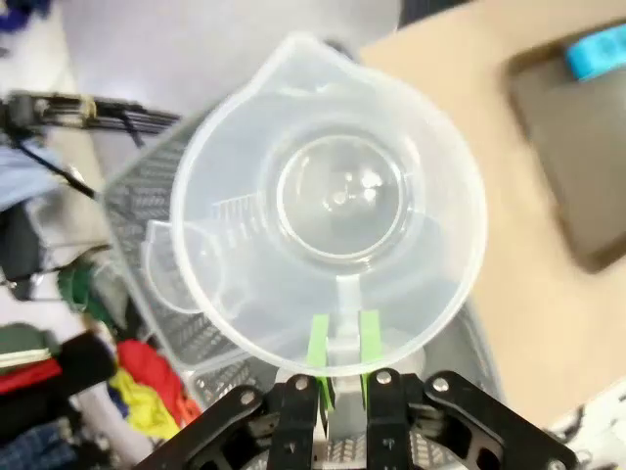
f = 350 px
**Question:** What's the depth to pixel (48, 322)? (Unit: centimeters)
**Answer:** Somewhere near 163.5cm.

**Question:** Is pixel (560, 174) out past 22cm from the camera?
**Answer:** Yep

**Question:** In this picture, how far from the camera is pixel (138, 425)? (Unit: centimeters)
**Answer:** Pixel (138, 425) sits about 133.9cm away.

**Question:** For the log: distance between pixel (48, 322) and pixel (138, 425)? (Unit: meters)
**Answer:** My estimate is 0.895m.

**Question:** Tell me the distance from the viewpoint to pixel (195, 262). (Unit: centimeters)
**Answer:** The camera is 11.0cm from pixel (195, 262).

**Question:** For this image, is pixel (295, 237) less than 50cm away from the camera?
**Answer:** Yep

